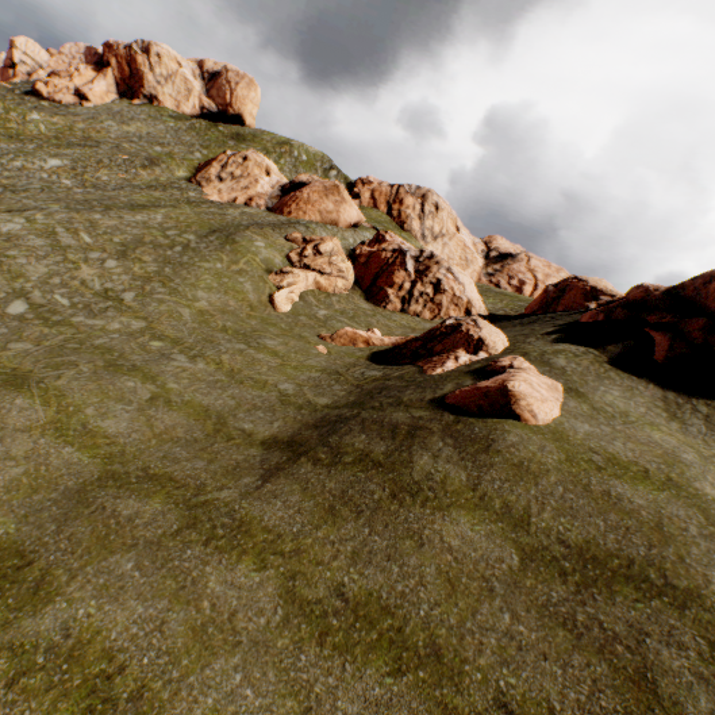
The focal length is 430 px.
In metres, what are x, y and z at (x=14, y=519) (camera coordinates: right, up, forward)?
(-7.12, -3.35, 9.08)

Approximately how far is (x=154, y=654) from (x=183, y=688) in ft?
2.42

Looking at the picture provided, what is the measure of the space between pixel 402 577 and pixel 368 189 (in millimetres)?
65566

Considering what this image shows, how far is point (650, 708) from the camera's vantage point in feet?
21.4

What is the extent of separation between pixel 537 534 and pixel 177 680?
7.09 metres

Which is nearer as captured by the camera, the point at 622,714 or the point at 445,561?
the point at 622,714

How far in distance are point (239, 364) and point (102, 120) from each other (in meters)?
61.5

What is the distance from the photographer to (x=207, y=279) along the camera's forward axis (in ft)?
88.0

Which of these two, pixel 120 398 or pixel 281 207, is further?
pixel 281 207

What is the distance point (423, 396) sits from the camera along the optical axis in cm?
1466

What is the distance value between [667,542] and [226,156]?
56.5 meters

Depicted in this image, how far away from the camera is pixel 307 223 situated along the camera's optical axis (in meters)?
40.2

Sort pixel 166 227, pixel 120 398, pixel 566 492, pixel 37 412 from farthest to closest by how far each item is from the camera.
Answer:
pixel 166 227 → pixel 120 398 → pixel 37 412 → pixel 566 492

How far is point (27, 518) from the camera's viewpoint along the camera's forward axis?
30.1 feet

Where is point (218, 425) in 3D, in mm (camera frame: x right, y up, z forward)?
(-4405, -2123, 13768)

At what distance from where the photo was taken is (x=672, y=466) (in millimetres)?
11362

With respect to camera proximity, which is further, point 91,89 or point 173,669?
point 91,89

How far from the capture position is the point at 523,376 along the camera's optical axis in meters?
13.9

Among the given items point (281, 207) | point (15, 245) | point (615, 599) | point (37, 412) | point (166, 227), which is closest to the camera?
point (615, 599)

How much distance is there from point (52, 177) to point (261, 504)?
45.8 m

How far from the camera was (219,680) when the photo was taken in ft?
21.8

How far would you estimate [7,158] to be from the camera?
4061cm

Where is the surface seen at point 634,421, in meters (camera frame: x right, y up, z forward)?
(8.59, -1.95, 13.44)
